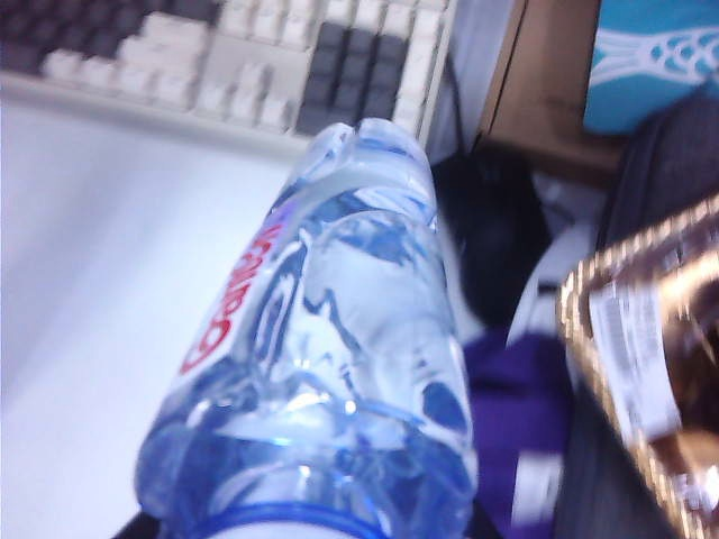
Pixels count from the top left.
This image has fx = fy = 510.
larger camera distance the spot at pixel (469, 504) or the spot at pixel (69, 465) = spot at pixel (69, 465)
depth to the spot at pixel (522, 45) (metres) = 0.361
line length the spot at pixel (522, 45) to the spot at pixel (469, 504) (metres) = 0.351
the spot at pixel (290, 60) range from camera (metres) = 0.332
